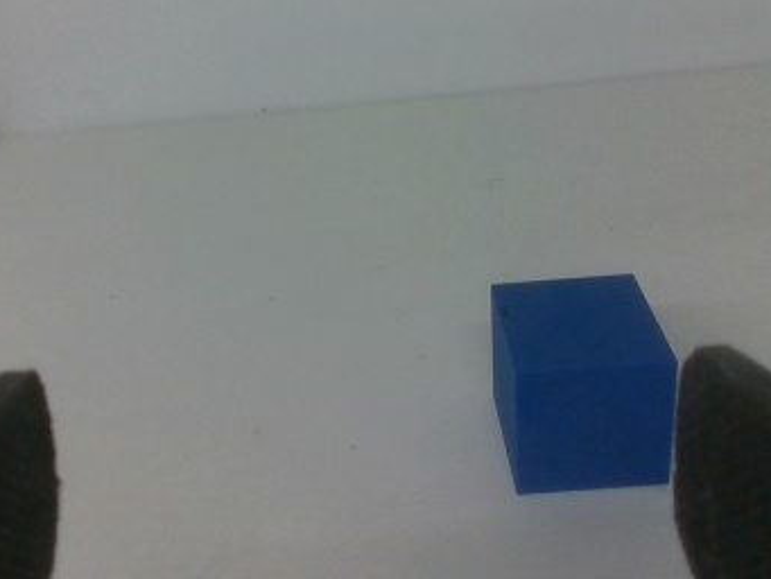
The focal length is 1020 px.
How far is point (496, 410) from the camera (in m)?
0.387
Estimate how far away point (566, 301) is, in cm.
35.7
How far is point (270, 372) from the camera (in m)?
0.423
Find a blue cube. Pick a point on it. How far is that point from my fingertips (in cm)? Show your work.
Where the fingertips would meet: at (374, 439), depth ≈ 11.9 cm
Blue cube: at (584, 365), depth ≈ 32.6 cm
Ahead = object depth − fingertip depth = 32.6 − 11.9 = 20.7 cm
Right of the fingertips ≈ 7.4 cm
Down from the fingertips ≈ 3.0 cm
Straight-line distance = √(ahead² + right² + down²) = √(20.7² + 7.4² + 3.0²) = 22.2 cm
